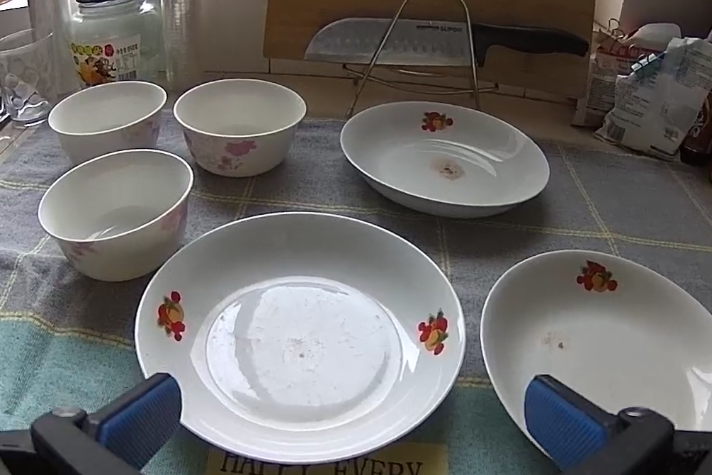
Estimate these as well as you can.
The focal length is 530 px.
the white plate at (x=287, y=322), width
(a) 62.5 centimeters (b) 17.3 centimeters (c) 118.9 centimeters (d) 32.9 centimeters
b
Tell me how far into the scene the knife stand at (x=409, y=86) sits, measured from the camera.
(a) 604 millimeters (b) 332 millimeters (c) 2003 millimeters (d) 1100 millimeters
a
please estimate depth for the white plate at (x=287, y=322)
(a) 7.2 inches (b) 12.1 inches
b
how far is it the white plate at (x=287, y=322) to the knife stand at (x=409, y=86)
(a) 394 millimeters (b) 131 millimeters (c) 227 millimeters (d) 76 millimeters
a
